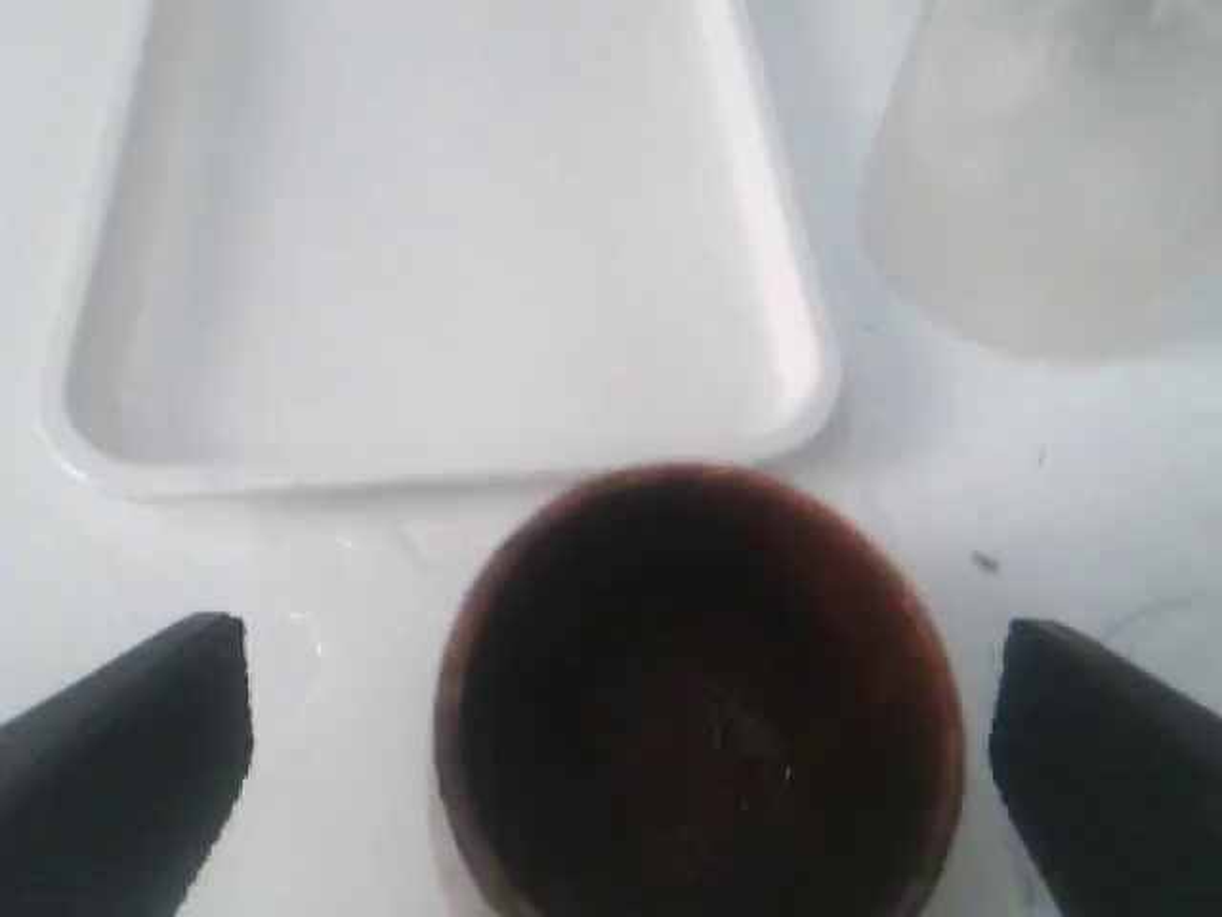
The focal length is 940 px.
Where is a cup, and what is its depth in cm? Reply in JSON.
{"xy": [697, 702], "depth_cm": 17.8}
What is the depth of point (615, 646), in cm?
17.4
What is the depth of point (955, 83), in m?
0.217
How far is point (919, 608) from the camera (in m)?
0.130
